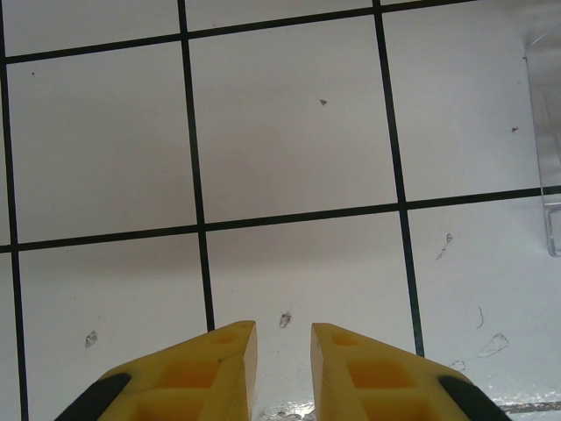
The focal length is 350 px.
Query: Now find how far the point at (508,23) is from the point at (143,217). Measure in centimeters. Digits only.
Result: 20.6
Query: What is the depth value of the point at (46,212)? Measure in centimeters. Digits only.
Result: 17.9
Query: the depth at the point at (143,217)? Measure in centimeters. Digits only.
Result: 17.6
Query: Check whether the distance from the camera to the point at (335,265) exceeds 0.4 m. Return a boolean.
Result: false
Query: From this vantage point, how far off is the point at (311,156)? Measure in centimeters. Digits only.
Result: 17.2
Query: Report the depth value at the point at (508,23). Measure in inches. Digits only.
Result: 6.7
